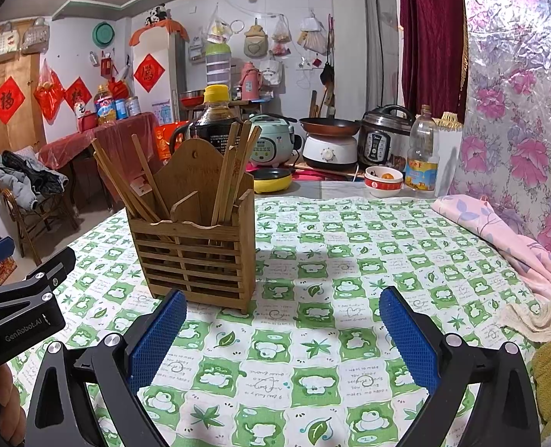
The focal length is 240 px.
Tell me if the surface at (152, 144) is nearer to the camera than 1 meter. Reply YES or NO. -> NO
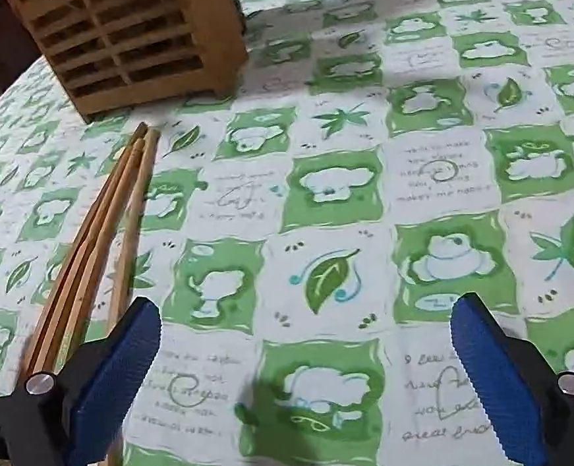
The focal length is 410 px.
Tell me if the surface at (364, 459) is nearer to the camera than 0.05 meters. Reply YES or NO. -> NO
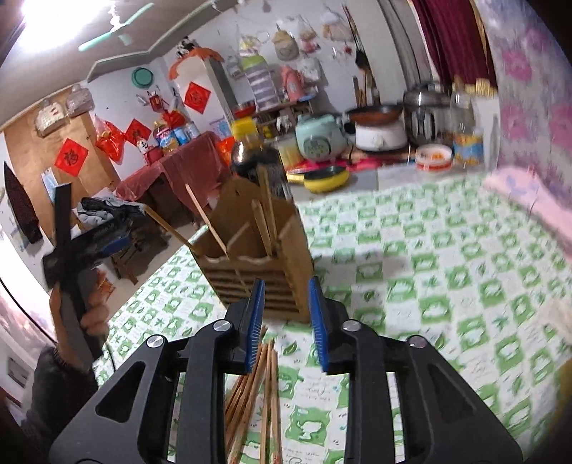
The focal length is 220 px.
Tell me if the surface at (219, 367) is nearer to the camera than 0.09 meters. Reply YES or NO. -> YES
